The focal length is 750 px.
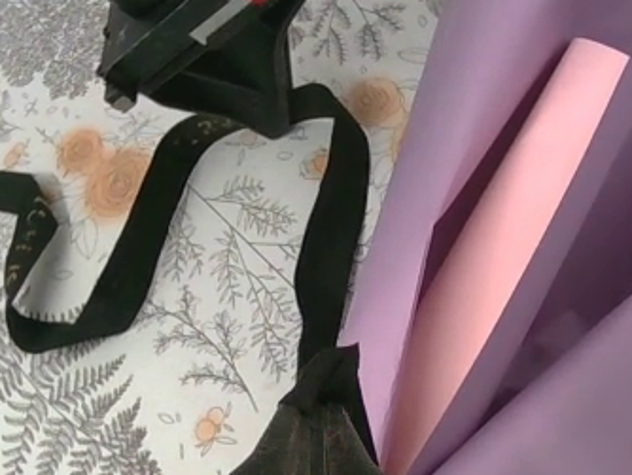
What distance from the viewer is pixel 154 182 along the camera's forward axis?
15.29 inches

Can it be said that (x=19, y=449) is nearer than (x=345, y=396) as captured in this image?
No

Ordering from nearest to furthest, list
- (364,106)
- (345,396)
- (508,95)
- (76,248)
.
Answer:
(345,396), (508,95), (364,106), (76,248)

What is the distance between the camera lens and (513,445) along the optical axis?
21.0 cm

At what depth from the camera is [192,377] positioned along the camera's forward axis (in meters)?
0.33

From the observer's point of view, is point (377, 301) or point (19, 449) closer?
point (377, 301)

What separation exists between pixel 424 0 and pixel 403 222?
0.574 ft

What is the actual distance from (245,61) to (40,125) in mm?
191

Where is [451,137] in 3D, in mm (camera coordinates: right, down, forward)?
(44, -32, 248)

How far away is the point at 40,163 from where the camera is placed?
1.440 ft

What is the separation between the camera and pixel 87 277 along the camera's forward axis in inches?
15.15

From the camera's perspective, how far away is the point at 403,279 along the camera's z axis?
0.24 meters

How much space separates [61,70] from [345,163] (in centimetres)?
21.8

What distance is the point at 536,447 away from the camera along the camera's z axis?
0.21 meters

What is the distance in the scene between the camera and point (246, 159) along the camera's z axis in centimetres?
37.8

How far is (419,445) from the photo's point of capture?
0.22 meters

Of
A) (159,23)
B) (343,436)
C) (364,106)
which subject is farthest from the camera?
(364,106)

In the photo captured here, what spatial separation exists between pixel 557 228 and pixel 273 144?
0.19 meters

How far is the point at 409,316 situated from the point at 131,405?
165 millimetres

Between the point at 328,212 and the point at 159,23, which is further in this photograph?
the point at 328,212

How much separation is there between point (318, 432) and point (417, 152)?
152 millimetres

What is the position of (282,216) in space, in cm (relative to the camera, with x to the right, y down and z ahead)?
(-1.5, -0.9, 35.4)

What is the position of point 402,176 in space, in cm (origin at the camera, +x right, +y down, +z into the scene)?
(2.9, -2.0, 25.5)
